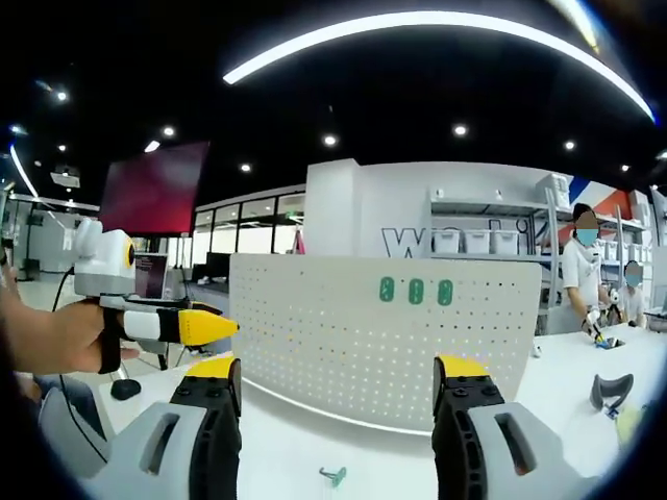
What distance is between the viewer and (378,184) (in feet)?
9.54

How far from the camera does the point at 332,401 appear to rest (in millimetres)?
415

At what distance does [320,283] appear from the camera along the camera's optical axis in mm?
438

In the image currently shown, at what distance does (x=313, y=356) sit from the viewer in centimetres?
43.9

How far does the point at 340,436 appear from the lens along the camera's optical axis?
1.116 feet

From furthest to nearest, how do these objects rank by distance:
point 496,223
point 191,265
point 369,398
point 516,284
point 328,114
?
point 191,265 → point 328,114 → point 496,223 → point 369,398 → point 516,284

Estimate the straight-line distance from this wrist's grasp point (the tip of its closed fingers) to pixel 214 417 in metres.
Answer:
0.09

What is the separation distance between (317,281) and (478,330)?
1.063ft

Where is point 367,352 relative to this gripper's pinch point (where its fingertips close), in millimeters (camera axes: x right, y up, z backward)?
(46, -126, -264)

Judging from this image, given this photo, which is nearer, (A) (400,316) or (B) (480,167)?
(A) (400,316)

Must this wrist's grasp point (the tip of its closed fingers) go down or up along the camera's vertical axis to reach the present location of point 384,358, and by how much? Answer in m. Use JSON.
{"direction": "down", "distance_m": 0.135}

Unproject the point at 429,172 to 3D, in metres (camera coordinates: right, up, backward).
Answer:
(1.252, 1.153, -2.635)

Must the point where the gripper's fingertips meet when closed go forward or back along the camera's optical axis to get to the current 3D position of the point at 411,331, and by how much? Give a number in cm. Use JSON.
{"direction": "forward", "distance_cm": 23.3}

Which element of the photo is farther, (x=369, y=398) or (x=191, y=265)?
(x=191, y=265)

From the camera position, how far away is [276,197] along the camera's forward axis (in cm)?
414.3

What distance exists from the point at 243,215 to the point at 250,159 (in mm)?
1309

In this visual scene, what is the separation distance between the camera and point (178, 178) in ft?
1.90

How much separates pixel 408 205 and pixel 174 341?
2.91 metres

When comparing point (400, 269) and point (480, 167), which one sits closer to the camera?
point (400, 269)

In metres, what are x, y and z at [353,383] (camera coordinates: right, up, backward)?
(0.034, -0.259, -0.398)

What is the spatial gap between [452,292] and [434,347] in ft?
0.34

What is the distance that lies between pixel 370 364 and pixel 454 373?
34.3 cm

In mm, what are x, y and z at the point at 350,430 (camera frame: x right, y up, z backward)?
(29, -368, -361)

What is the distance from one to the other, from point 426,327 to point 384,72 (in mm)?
2485

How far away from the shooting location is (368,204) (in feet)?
9.66

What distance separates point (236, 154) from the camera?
3.50 meters

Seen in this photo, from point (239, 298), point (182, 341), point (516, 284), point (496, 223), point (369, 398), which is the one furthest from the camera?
point (496, 223)
